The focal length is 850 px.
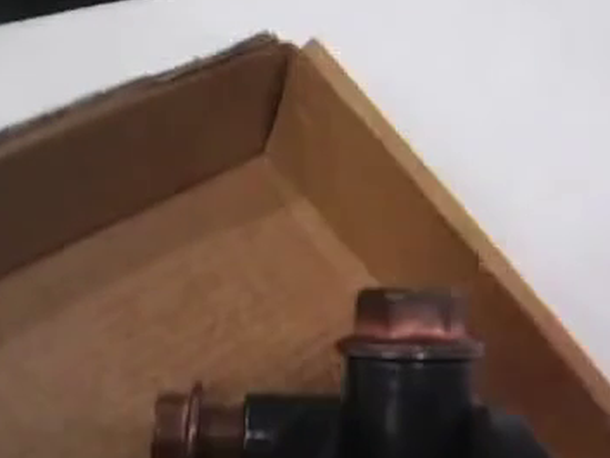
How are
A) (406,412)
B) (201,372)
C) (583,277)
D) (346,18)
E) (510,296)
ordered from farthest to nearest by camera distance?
1. (346,18)
2. (583,277)
3. (201,372)
4. (510,296)
5. (406,412)

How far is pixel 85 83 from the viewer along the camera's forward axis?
24.5cm

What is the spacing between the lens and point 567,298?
232 millimetres

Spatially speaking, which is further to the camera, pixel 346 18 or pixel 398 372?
pixel 346 18

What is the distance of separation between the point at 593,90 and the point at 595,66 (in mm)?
11

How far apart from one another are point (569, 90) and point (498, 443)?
196 millimetres

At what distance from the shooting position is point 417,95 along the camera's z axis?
10.30 inches

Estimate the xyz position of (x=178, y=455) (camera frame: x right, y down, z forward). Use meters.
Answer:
(-0.026, 0.047, 0.179)

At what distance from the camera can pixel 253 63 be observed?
8.51 inches

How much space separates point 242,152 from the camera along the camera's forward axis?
23.7cm

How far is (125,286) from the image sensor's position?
21.6 cm

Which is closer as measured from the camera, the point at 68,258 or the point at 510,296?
the point at 510,296

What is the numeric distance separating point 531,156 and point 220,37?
0.101 metres

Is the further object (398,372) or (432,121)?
(432,121)

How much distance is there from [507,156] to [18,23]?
146 millimetres

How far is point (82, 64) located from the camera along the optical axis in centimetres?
24.8

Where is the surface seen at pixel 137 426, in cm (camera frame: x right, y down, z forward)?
(-3.7, 4.5, 19.8)

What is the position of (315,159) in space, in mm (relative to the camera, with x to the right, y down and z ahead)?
(3, -18, 225)

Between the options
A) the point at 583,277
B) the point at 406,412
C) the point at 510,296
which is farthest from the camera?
the point at 583,277

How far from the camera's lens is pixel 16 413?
19.7 cm

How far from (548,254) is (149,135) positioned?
114 millimetres

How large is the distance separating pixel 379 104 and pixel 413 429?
0.165 meters

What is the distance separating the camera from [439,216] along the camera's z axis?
19.4cm
